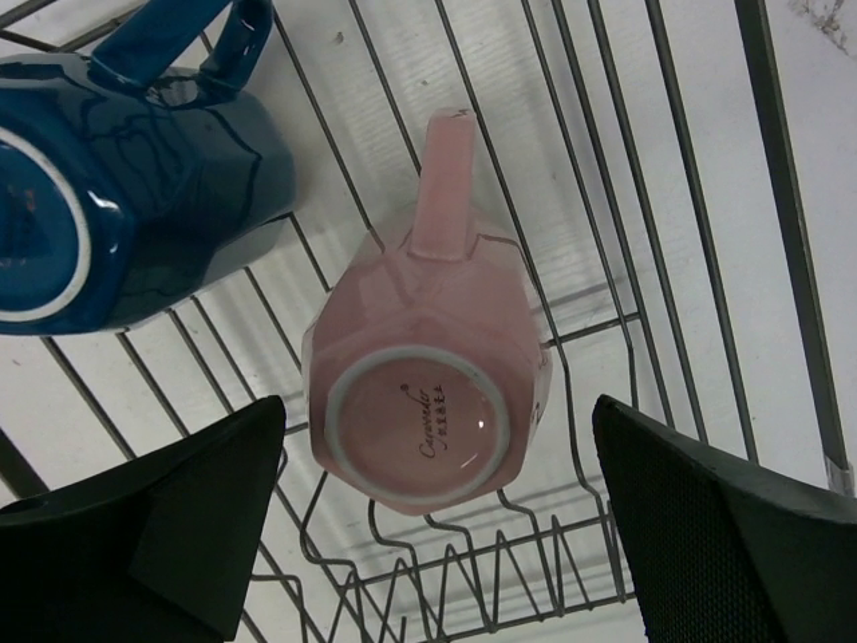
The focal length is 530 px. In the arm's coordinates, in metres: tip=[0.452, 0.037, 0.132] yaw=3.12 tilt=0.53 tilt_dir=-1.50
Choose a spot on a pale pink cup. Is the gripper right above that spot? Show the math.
Pale pink cup: at (426, 365)
Going straight down, the gripper lands at: (434, 393)
Offset right in the picture ≈ 0.000 m
Offset up in the picture ≈ 0.015 m
Picture right, in the arm's axes = (cos(yaw), sin(yaw)) = (cos(3.12), sin(3.12)) = (-1.000, 0.022)
Picture up, in the arm's axes = (-sin(yaw), cos(yaw)) = (-0.022, -1.000)
Move = offset right × picture right + offset up × picture up = 0.000 × (-1.000, 0.022) + 0.015 × (-0.022, -1.000) = (0.000, -0.015) m
Target = tip + move = (0.452, 0.037) + (0.000, -0.015) = (0.452, 0.022) m
Length of the move = √(0.000² + (-0.015)²) = 0.015 m
Lined up (within 0.02 m)? 0.015 < 0.02, so yes
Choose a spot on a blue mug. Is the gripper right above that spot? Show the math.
Blue mug: at (147, 173)
Going straight down, the gripper lands at: (434, 393)
Offset right in the picture ≈ -0.070 m
Offset up in the picture ≈ 0.059 m
Picture right, in the arm's axes = (cos(yaw), sin(yaw)) = (cos(3.12), sin(3.12)) = (-1.000, 0.022)
Picture up, in the arm's axes = (-sin(yaw), cos(yaw)) = (-0.022, -1.000)
Move = offset right × picture right + offset up × picture up = -0.070 × (-1.000, 0.022) + 0.059 × (-0.022, -1.000) = (0.069, -0.061) m
Target = tip + move = (0.452, 0.037) + (0.069, -0.061) = (0.521, -0.024) m
Length of the move = √(0.069² + (-0.061)²) = 0.092 m
Lined up (within 0.02 m)? 0.092 ≥ 0.02, so no
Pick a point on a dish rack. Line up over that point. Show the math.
Dish rack: at (350, 569)
Going straight down, the gripper lands at: (434, 393)
Offset right in the picture ≈ -0.062 m
Offset up in the picture ≈ -0.189 m
Picture right, in the arm's axes = (cos(yaw), sin(yaw)) = (cos(3.12), sin(3.12)) = (-1.000, 0.022)
Picture up, in the arm's axes = (-sin(yaw), cos(yaw)) = (-0.022, -1.000)
Move = offset right × picture right + offset up × picture up = -0.062 × (-1.000, 0.022) + (-0.189) × (-0.022, -1.000) = (0.066, 0.188) m
Target = tip + move = (0.452, 0.037) + (0.066, 0.188) = (0.518, 0.225) m
Length of the move = √(0.066² + 0.188²) = 0.199 m
Lined up before moving (within 0.02 m)? 0.199 ≥ 0.02, so no
